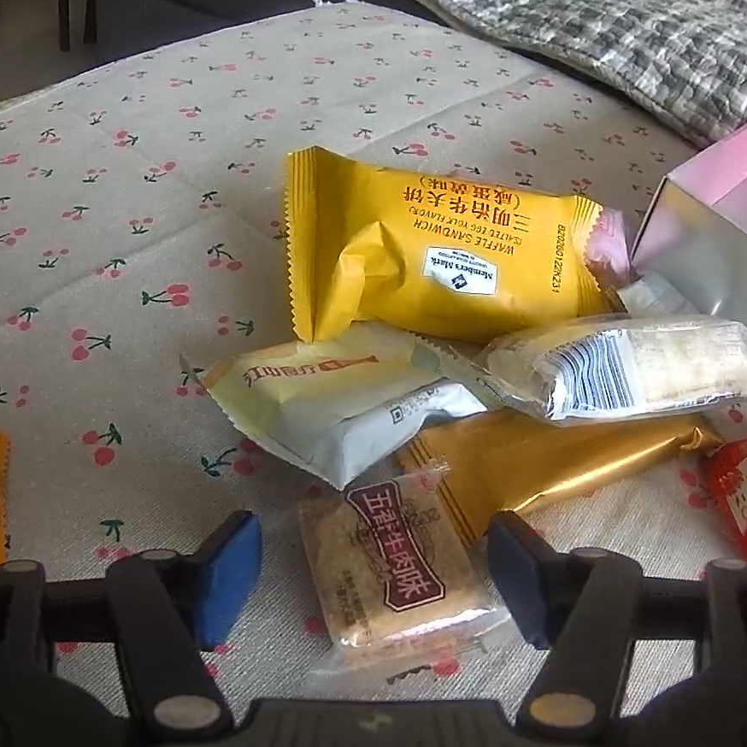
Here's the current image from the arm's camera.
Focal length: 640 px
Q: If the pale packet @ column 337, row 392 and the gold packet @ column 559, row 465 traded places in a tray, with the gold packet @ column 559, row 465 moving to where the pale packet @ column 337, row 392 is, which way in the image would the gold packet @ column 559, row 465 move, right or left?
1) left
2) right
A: 1
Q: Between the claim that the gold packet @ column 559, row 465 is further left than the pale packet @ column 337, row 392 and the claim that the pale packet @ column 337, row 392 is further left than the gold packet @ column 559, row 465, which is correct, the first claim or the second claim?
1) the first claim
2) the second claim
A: 2
